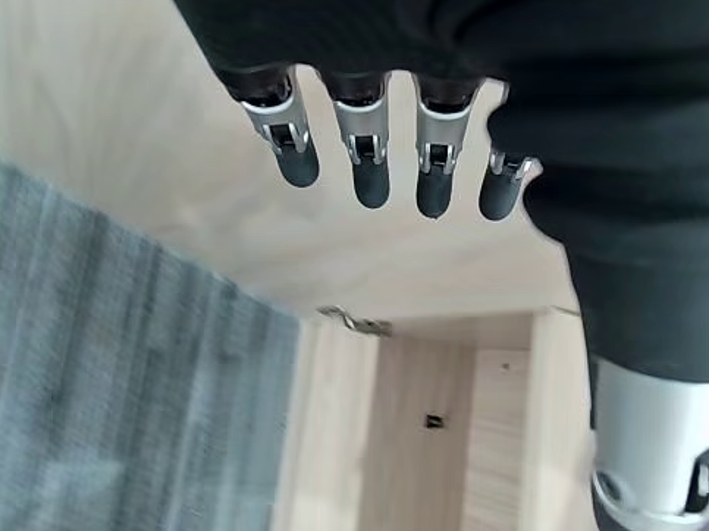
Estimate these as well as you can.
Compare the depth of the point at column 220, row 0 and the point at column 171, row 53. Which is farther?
It's the point at column 171, row 53.
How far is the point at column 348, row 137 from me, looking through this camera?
The point at column 348, row 137 sits about 6.3 inches away.
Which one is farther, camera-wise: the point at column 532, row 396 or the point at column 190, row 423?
The point at column 190, row 423 is further away.
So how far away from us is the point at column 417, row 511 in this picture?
The point at column 417, row 511 sits about 27.0 inches away.
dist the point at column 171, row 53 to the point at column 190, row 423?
I'd say 19.2 inches.
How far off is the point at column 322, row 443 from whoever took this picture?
Its depth is about 24.7 inches.
